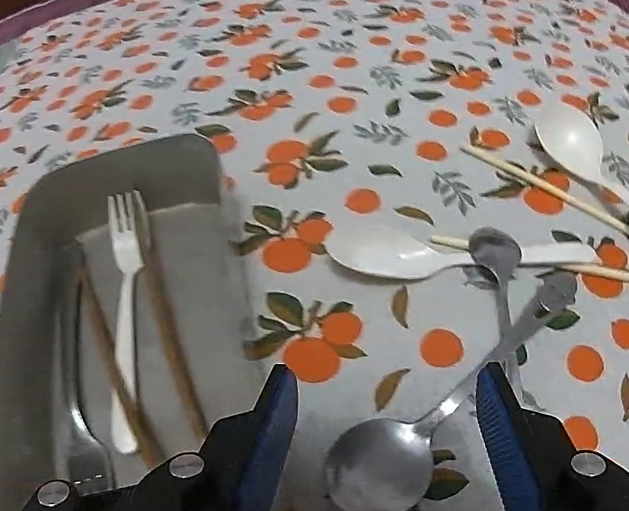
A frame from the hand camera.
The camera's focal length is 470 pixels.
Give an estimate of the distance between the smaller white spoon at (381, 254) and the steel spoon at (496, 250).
6.6 cm
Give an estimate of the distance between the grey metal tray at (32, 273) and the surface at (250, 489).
21.0 cm
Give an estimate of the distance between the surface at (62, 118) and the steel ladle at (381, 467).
39.4 cm
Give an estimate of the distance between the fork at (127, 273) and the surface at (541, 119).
29.0 cm
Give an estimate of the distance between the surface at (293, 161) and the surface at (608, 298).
21.8 cm
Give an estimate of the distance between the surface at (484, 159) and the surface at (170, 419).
25.3 cm
